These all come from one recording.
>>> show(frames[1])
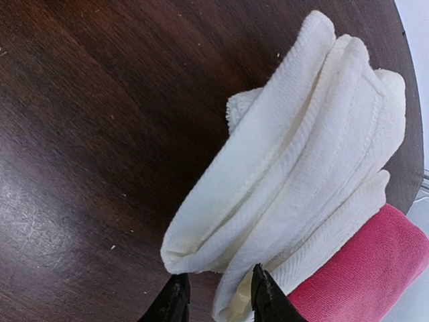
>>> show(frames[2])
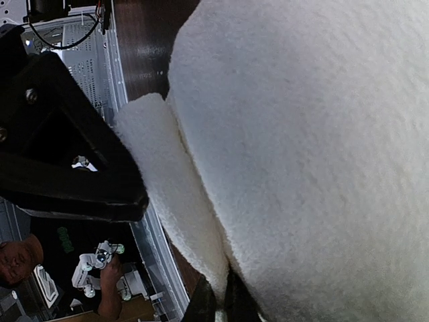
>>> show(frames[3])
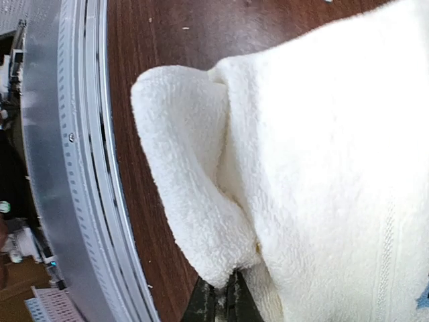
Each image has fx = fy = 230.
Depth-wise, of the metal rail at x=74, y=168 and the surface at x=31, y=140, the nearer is the metal rail at x=74, y=168.
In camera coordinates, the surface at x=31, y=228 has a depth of 57.9 cm.
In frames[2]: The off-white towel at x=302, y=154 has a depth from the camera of 7.0 cm.
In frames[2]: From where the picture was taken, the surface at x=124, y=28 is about 19.7 cm away.
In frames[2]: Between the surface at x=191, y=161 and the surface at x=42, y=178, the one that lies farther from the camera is the surface at x=191, y=161.
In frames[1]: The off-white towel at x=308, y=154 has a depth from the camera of 8.0 cm.
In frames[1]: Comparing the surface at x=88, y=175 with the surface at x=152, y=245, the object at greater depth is the surface at x=152, y=245.
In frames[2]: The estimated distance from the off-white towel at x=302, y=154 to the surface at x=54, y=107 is 10.2 cm.
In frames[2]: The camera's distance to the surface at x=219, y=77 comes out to 8.2 cm.
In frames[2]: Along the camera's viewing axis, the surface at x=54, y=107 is 8.1 cm out.
